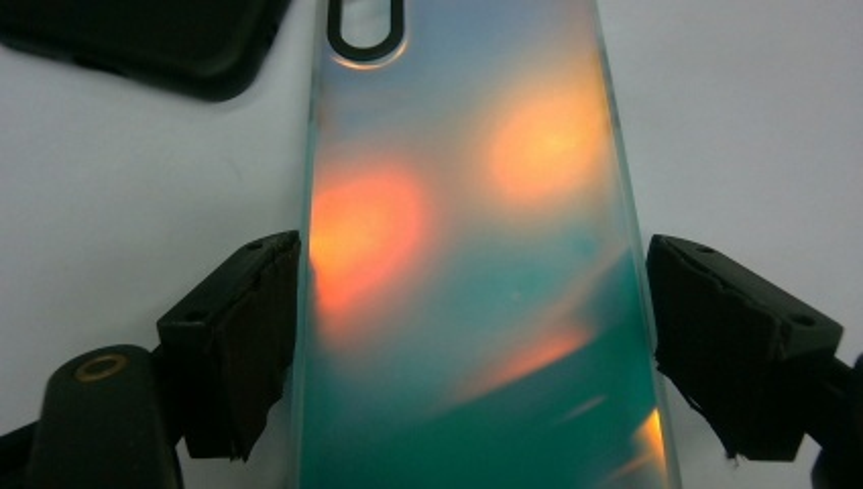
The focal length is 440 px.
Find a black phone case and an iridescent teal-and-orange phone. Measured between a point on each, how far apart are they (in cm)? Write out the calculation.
Black phone case: pixel (153, 41), depth ≈ 11.0 cm
Iridescent teal-and-orange phone: pixel (469, 253), depth ≈ 9.3 cm
Gap across the image ≈ 9.4 cm
Depth gap = 11.0 - 9.3 = 1.7 cm
Distance = √(gap across the image² + depth gap²) = √(9.4² + 1.7²) = 9.6 cm
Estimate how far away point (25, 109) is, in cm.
11.4
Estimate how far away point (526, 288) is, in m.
0.091
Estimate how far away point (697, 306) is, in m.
0.073
